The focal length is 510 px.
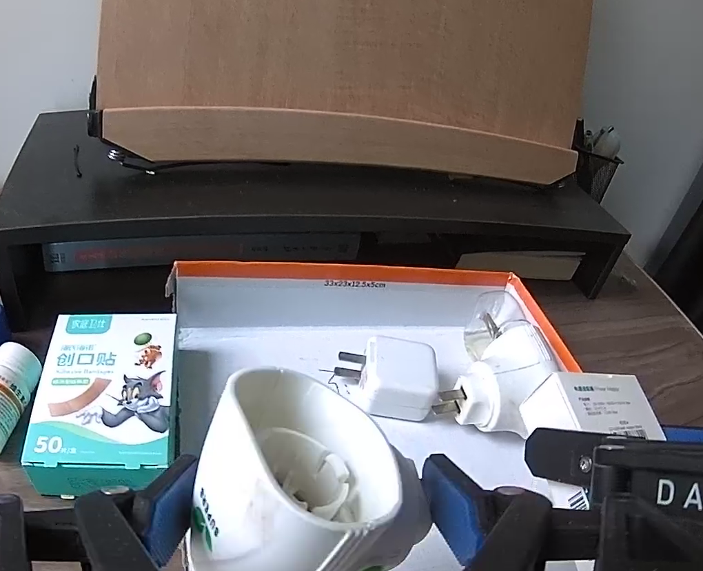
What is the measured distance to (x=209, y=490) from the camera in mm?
99

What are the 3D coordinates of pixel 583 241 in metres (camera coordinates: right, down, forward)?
(0.194, -0.040, 0.400)

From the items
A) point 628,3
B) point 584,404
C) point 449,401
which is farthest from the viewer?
point 628,3

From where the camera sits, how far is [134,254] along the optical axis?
33.2 cm

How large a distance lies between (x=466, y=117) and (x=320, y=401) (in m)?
0.317

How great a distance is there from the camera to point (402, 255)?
41.5 centimetres

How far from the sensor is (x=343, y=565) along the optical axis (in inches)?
3.74

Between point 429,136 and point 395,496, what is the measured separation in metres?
0.304

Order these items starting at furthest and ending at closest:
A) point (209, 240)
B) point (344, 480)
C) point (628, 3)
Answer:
point (628, 3), point (209, 240), point (344, 480)

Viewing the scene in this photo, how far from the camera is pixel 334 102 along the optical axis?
341 mm

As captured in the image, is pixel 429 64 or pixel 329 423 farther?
pixel 429 64

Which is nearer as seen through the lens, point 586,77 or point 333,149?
point 333,149

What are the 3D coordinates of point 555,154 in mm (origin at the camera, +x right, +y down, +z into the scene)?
(176, -116, 410)

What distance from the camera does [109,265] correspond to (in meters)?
0.334

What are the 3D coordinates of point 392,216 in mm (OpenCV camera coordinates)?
(26, -44, 324)

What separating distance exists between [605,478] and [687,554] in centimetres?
4.4

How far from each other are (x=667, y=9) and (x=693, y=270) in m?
0.452

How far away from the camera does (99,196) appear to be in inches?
10.80

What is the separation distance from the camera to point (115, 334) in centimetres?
25.0

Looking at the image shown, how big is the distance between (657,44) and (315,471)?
724 mm

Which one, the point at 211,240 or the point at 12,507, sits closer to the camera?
the point at 12,507

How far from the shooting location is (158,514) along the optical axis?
0.311 ft

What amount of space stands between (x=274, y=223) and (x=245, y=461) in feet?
0.713
